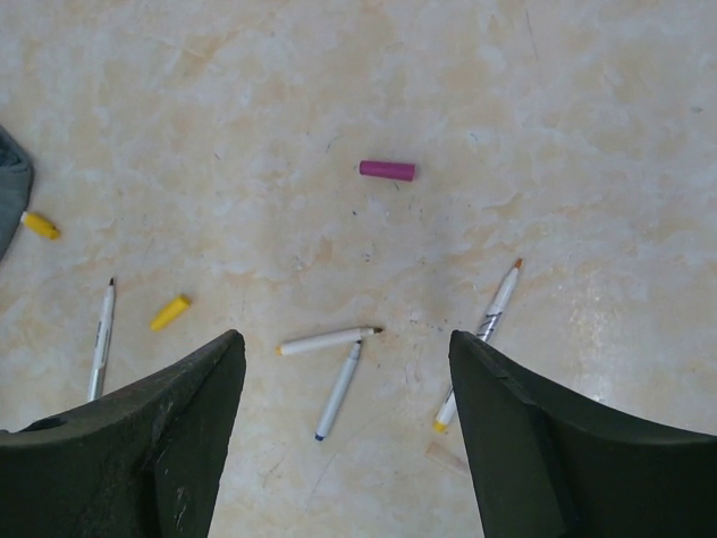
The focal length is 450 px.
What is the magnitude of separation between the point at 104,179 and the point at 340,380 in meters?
0.289

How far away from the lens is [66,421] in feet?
0.237

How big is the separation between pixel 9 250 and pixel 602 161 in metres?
0.541

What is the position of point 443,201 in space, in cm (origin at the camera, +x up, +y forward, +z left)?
(4.9, 32.6, -6.2)

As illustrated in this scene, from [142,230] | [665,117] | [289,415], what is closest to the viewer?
[665,117]

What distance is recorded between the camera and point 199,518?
0.329 feet

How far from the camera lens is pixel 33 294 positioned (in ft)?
1.432

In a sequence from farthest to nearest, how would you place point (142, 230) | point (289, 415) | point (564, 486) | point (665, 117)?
point (142, 230) → point (289, 415) → point (665, 117) → point (564, 486)

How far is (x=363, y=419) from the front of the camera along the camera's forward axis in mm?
342

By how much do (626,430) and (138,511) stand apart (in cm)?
7.7

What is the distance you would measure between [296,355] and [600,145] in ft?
0.882

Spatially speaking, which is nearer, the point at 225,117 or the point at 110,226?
the point at 225,117

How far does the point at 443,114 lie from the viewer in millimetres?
327

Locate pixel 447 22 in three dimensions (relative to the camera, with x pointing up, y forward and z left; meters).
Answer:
(0.182, 0.326, -0.066)

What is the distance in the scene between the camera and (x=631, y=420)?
0.228ft

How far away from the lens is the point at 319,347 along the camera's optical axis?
351mm

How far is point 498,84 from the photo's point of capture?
316 mm

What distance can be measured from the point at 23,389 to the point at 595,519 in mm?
535

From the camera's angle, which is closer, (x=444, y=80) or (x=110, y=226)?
(x=444, y=80)

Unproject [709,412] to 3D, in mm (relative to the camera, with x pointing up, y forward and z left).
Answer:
(-91, 278, -224)

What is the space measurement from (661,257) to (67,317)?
50.1 cm

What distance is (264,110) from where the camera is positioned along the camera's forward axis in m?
0.367

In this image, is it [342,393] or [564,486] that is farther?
[342,393]
